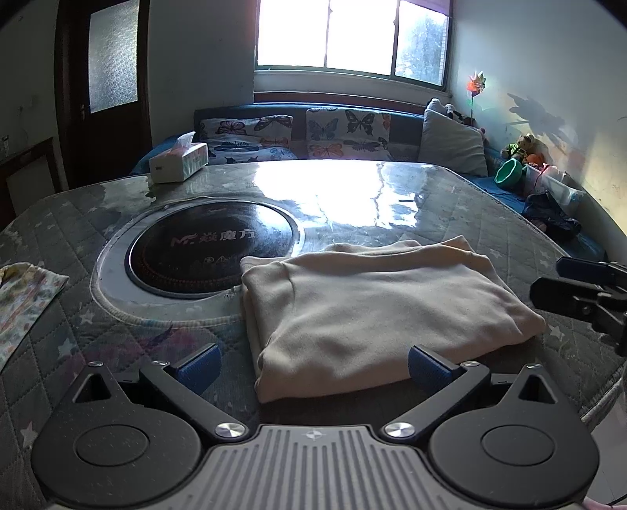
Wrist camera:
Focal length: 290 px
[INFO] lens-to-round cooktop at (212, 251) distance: 13.4 inches
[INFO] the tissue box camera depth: 19.7 inches
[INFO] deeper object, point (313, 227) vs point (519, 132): point (519, 132)
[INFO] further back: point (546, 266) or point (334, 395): point (546, 266)
